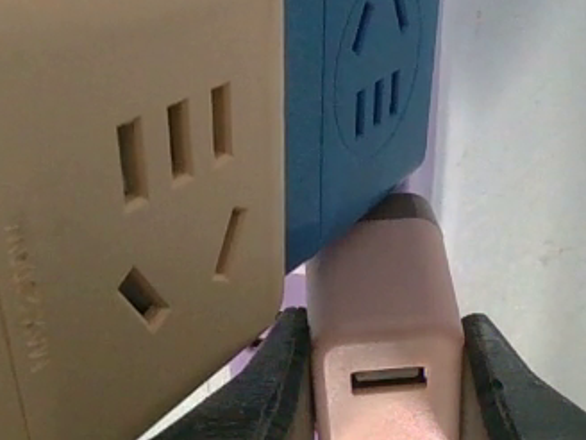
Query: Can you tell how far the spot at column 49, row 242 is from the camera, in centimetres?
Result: Somewhere near 8.2 centimetres.
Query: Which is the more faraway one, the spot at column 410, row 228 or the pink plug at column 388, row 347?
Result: The spot at column 410, row 228 is further away.
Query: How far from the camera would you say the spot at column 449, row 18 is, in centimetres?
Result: Close to 18.4 centimetres.
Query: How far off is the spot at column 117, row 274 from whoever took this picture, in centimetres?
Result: Maybe 9.1 centimetres.
